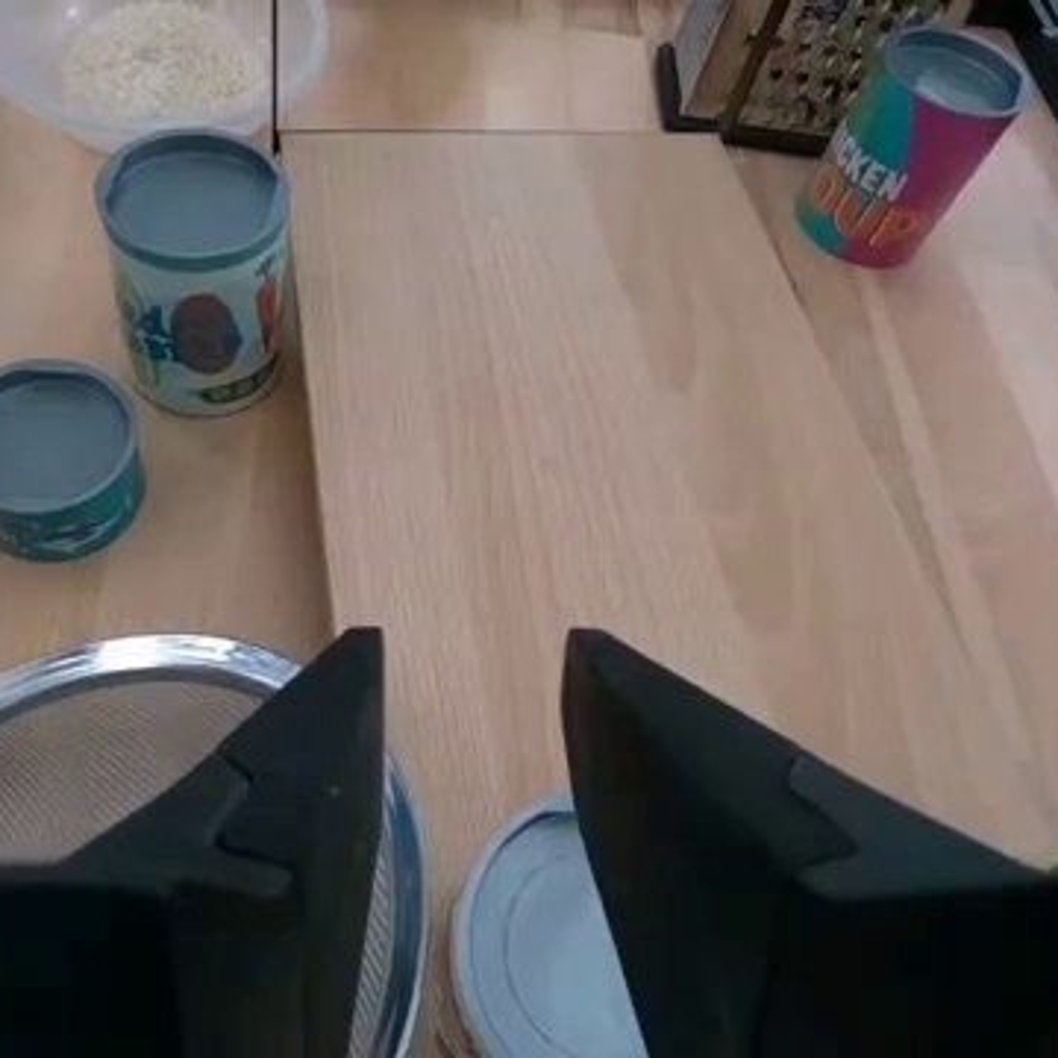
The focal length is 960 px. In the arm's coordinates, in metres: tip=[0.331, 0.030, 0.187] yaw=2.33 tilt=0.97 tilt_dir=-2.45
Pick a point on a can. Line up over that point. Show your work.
Can: at (545, 938)
Where the gripper would land: (384, 943)
Gap right in the picture: about 0.032 m
Gap up in the picture: about -0.004 m
Picture right, in the arm's axes = (cos(yaw), sin(yaw)) = (cos(2.33), sin(2.33)) = (-0.688, 0.725)
Picture up, in the arm's axes = (-sin(yaw), cos(yaw)) = (-0.725, -0.688)
Move = gap right * picture right + gap up * picture up = 0.032 * (-0.688, 0.725) + (-0.004) * (-0.725, -0.688) = (-0.019, 0.026) m
Target = tip + move = (0.331, 0.030) + (-0.019, 0.026) = (0.312, 0.056) m
Distance to move = sqrt((-0.019)^2 + 0.026^2) = 0.032 m
Lined up already (within 0.02 m)? 0.032 >= 0.02, so no
